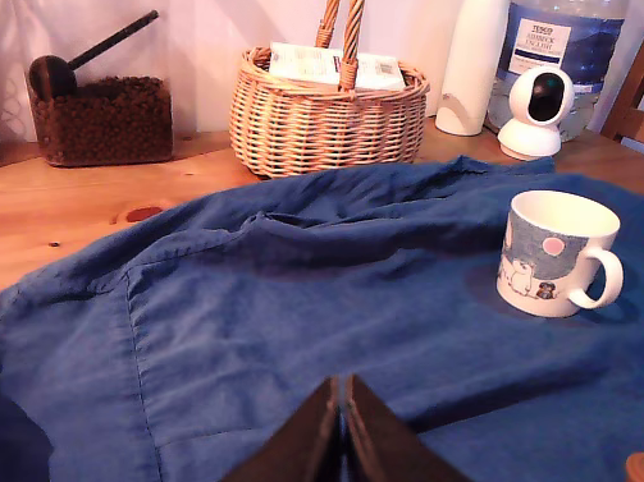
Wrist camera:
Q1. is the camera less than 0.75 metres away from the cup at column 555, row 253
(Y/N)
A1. Y.

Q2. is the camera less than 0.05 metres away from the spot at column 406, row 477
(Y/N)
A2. N.

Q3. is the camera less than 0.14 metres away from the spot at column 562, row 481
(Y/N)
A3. N.

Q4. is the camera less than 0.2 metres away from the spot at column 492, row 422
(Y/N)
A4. N.

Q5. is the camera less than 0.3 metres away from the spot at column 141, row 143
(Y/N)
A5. N.

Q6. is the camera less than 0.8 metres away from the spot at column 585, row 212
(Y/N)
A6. Y.

